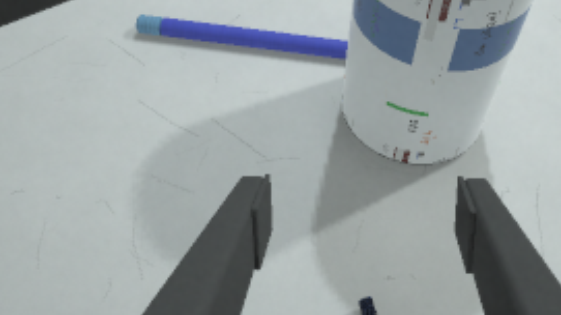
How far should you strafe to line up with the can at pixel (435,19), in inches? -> 1.0 in right.
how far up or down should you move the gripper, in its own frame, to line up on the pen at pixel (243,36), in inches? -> 0.3 in up.
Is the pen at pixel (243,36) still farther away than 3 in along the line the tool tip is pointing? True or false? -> True.
